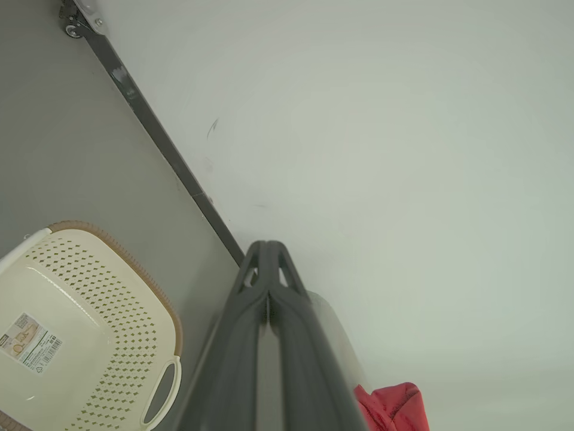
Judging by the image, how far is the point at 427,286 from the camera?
1028 mm

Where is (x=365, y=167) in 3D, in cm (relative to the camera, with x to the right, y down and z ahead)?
(21.4, -13.0, 81.7)

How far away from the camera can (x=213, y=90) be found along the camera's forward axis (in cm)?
74.4

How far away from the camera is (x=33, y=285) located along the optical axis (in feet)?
1.43

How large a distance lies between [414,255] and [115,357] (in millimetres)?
873

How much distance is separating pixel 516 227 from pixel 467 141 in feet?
1.06

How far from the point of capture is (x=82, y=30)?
0.64m

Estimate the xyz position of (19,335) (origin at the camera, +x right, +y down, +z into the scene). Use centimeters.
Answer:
(-40.4, 18.1, 39.9)

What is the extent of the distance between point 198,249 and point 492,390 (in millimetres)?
1525

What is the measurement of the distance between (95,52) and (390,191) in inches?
33.53

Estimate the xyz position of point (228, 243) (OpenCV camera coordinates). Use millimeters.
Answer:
(-207, 102, 1033)

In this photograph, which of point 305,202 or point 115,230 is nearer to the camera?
point 115,230

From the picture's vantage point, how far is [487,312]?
3.470 feet

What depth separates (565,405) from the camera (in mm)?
1342

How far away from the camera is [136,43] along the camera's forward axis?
2.275ft

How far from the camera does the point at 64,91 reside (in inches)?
23.38

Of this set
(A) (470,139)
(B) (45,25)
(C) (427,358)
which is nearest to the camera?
(B) (45,25)

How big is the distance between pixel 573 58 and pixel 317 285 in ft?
2.98

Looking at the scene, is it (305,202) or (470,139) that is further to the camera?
(305,202)

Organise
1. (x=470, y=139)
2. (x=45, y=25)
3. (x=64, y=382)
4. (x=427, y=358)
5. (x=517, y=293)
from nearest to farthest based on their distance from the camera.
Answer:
(x=64, y=382)
(x=45, y=25)
(x=470, y=139)
(x=517, y=293)
(x=427, y=358)

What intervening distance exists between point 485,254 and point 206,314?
0.88 meters

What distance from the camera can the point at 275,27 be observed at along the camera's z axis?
0.66 meters

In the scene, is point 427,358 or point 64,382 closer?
point 64,382
